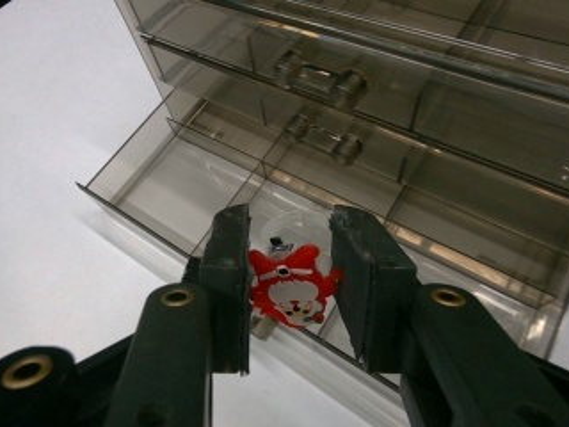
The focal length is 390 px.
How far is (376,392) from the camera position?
16.6 cm

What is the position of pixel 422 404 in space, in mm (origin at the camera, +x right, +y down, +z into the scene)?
(24, 33, 68)

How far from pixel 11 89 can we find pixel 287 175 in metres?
0.249

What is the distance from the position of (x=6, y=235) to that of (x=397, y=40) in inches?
9.56

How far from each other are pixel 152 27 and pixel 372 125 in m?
0.118

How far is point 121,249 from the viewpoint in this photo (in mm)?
213

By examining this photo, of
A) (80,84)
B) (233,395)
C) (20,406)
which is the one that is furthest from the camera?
(80,84)

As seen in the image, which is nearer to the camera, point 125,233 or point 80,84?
point 125,233

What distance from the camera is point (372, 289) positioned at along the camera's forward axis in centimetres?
7.5

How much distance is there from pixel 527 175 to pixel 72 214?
23.2 centimetres

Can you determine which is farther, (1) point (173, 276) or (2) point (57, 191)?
(2) point (57, 191)

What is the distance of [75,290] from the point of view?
0.204 meters

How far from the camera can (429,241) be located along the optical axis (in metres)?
0.194

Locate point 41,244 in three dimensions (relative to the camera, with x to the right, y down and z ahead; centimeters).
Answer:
(-14.5, 1.9, 22.1)

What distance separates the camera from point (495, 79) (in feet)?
0.361

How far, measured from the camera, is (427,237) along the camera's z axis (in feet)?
0.640

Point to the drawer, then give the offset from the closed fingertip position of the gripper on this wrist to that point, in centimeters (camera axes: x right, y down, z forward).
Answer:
[176,191], offset (-6.6, -2.0, 11.6)

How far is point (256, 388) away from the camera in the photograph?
0.561ft
